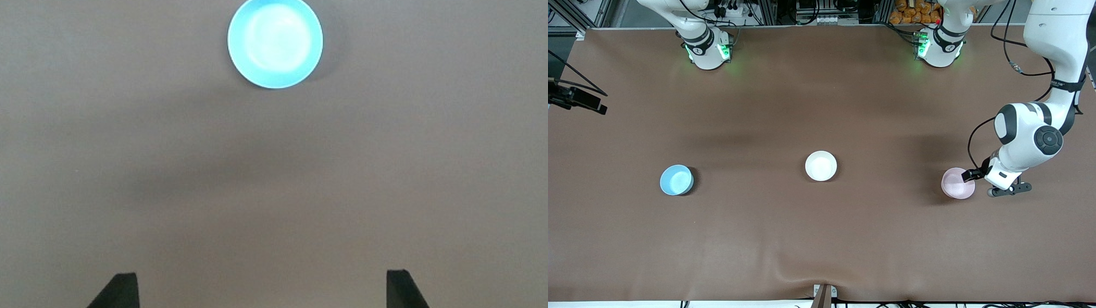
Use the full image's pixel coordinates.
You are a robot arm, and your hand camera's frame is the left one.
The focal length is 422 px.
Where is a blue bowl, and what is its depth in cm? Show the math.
Position in the image: (274, 40)
Opposite edges: (228, 40), (323, 40)
Size in the image = 323 − 228 = 95 px
Physical size ≈ 12.5 cm
Depth = focal length × physical size / size in the image = 422 × 12.5 / 95 = 55.5 cm
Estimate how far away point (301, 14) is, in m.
0.554
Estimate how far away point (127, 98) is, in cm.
59.6
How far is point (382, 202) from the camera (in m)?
0.624
